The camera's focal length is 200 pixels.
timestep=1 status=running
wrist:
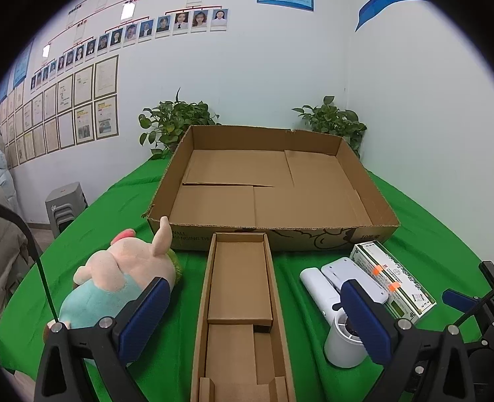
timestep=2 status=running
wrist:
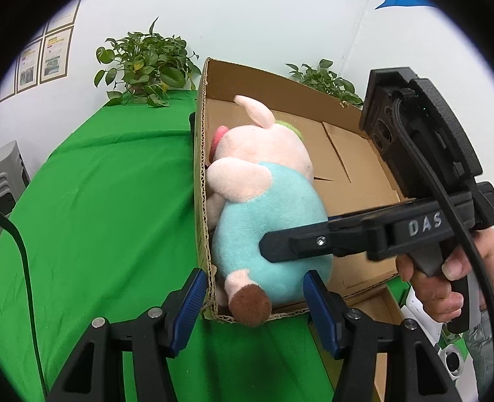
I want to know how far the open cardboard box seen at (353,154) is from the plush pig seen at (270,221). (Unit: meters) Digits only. 0.318
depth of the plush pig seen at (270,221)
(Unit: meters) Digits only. 0.121
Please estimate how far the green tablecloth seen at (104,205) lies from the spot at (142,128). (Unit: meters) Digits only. 0.265
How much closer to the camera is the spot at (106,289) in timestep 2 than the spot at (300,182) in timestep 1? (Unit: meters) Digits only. 0.315
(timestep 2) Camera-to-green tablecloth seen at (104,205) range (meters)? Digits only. 0.224
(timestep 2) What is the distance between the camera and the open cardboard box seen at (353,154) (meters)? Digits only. 0.353
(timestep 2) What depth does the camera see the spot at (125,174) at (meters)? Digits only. 0.281
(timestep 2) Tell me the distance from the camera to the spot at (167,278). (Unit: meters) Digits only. 0.179
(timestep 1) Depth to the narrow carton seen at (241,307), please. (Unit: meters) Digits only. 0.188
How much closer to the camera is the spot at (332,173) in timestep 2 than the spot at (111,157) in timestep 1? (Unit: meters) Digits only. 0.944
